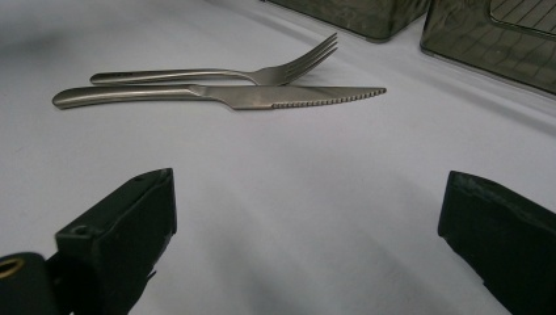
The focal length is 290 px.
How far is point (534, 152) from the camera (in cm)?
13.7
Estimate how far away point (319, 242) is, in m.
0.123
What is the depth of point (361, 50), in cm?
20.7
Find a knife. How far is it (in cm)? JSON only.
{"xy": [241, 97], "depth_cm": 18.5}
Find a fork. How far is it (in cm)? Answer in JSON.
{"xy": [273, 75], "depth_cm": 19.5}
